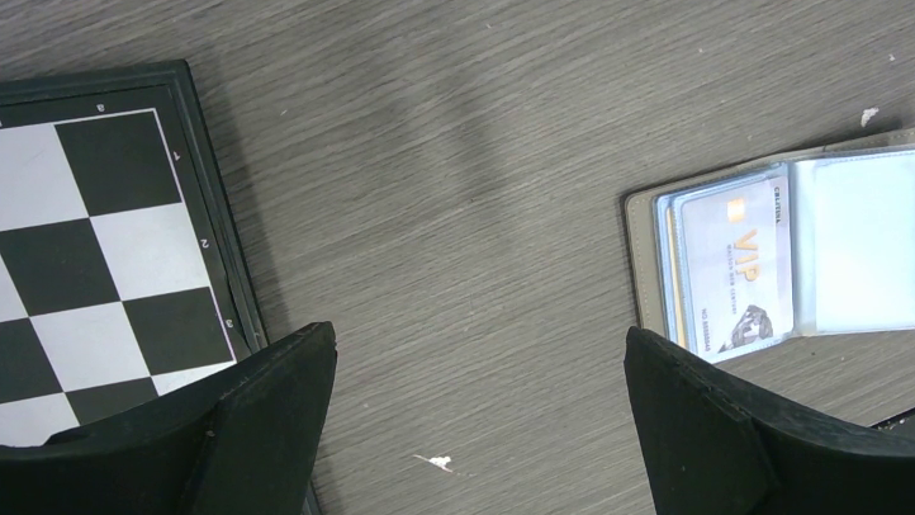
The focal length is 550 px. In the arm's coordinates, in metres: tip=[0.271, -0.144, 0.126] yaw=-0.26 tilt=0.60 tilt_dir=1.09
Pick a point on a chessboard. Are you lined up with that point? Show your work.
Chessboard: pixel (65, 240)
Going straight down, the gripper lands at: (444, 238)
Offset right in the image ≈ -0.150 m
Offset up in the image ≈ 0.010 m
Image right, in the arm's axes = (cos(yaw), sin(yaw)) = (cos(-0.26), sin(-0.26)) = (0.966, -0.257)
Image up, in the arm's axes = (-sin(yaw), cos(yaw)) = (0.257, 0.966)
Move = offset right × image right + offset up × image up = -0.150 × (0.966, -0.257) + 0.010 × (0.257, 0.966) = (-0.142, 0.048) m
New position = tip + move = (0.271, -0.144) + (-0.142, 0.048) = (0.129, -0.096) m
Distance to move = √((-0.142)² + 0.048²) = 0.150 m
Lined up (within 0.02 m)? 0.150 ≥ 0.02, so no
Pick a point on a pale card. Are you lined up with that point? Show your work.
Pale card: pixel (736, 265)
Going straight down, the gripper lands at: (444, 238)
Offset right in the image ≈ 0.144 m
Offset up in the image ≈ -0.016 m
Image right, in the arm's axes = (cos(yaw), sin(yaw)) = (cos(-0.26), sin(-0.26)) = (0.966, -0.257)
Image up, in the arm's axes = (-sin(yaw), cos(yaw)) = (0.257, 0.966)
Move = offset right × image right + offset up × image up = 0.144 × (0.966, -0.257) + (-0.016) × (0.257, 0.966) = (0.135, -0.052) m
New position = tip + move = (0.271, -0.144) + (0.135, -0.052) = (0.406, -0.196) m
Distance to move = √(0.135² + (-0.052)²) = 0.145 m
Lined up (within 0.02 m)? 0.145 ≥ 0.02, so no
